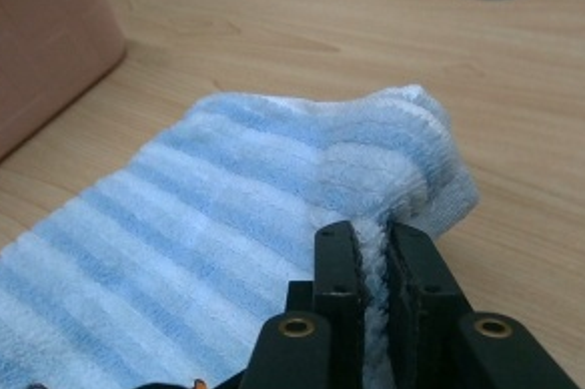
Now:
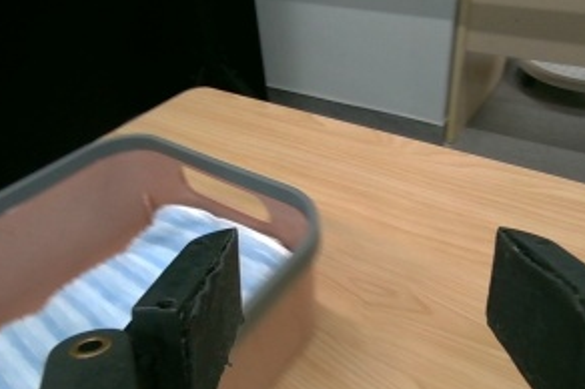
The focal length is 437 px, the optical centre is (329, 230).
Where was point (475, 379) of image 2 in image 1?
[269, 71]
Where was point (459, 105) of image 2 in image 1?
out of view
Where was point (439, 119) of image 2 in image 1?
out of view
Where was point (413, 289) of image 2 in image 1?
[229, 18]
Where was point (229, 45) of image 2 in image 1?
out of view
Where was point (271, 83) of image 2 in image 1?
out of view
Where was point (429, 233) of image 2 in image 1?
out of view
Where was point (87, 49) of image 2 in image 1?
out of view
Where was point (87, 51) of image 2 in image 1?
out of view
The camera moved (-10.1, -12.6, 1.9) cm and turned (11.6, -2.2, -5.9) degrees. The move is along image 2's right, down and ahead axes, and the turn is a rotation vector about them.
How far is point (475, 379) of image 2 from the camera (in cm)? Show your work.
In image 1: (269, 71)
Lens distortion: small
With the camera's turn undone = (269, 71) rotated by (-11.6, 2.2, 5.9) degrees = (300, 162)
Disparity in y = 162 - 379 = -217 px
Pixels from centre = 162 - 230 = -68 px
Depth = (focal length × move down - pixels from centre × move ahead) / disparity = (437 × (-12.6) - (-68) × 1.9) / (-217) = (-5506.2 - (-129.2)) / (-217) = -5377 / (-217) = 24.8 cm
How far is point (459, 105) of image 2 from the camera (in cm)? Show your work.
In image 1: out of view, so can't triangulate
Estimated depth ≈ 141.1 cm
